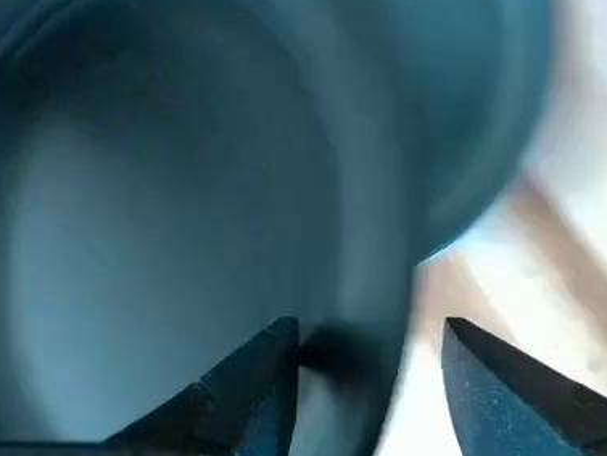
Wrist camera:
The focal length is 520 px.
(1) Work out how far the spot at column 39, row 29 is from the camera's viewpoint.
Solution: 0.176 m
(2) depth check: the spot at column 70, row 335 beyond the spot at column 269, row 303?
Solution: yes
(3) the depth at the spot at column 540, row 152?
Solution: 0.210 m
(4) For my depth test, please say which of the spot at column 469, row 152 and the spot at column 148, row 71 is the farther object.
Solution: the spot at column 469, row 152
(5) the depth at the spot at column 274, row 266?
Solution: 0.127 m
(6) I need the actual distance from the spot at column 269, row 303 to the spot at column 274, row 266, not the on-screen one.
Solution: 0.009 m
